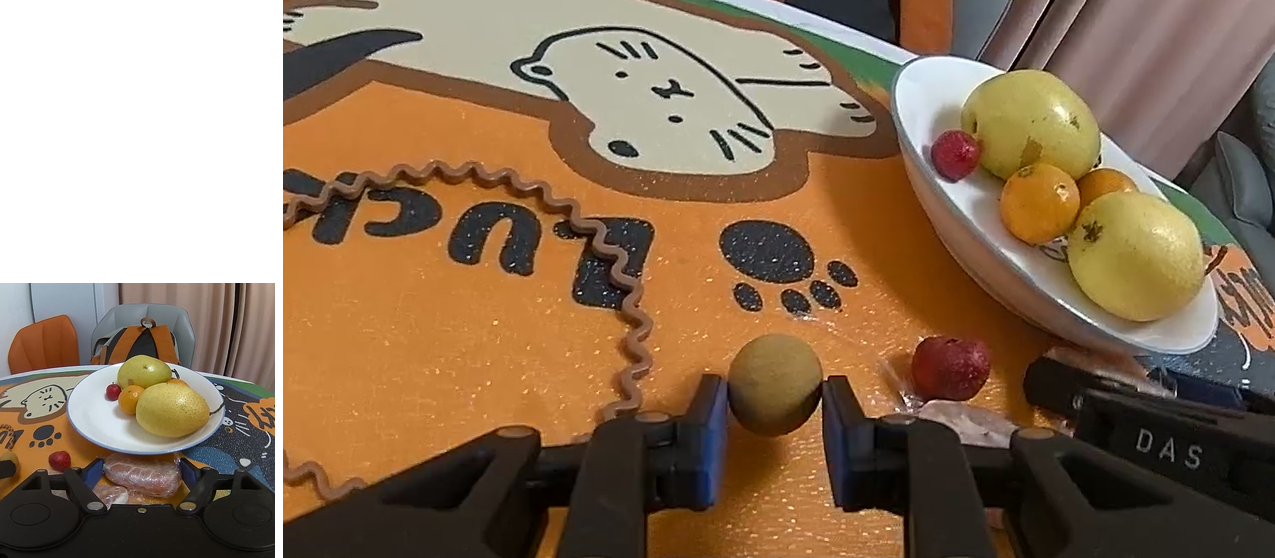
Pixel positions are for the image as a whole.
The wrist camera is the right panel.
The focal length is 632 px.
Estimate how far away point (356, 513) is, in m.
0.060
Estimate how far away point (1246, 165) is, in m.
1.603
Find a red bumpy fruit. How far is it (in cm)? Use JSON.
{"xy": [951, 367], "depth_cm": 19.9}
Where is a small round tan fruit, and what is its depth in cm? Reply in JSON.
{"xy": [776, 384], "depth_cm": 14.9}
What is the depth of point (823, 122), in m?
0.316
